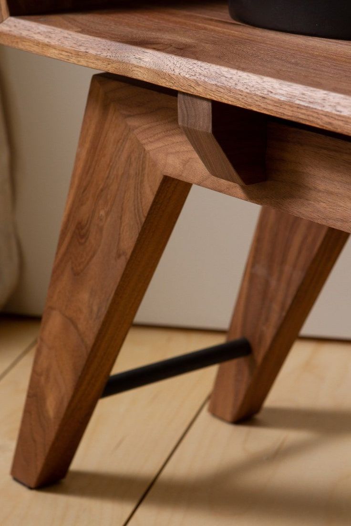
How wide must the gripper open to fit around the black metal stretcher rod? Tell me briefly.
Roughly 0.015 m.
Which is more close to camera, the black metal stretcher rod or the angled wooden bracket? Answer in a sentence.
I'd say the angled wooden bracket.
For a 0.04 m opening, is the tapered wooden leg at <94, 274> narrow enough? Answer yes or no.
no
Estimate the actual length of the tapered wooden leg at <94, 274>. Answer in a sentence.
I'd say 0.305 m.
Say the depth of the tapered wooden leg at <94, 274>. Answer in a sentence.
It's 0.808 m away.
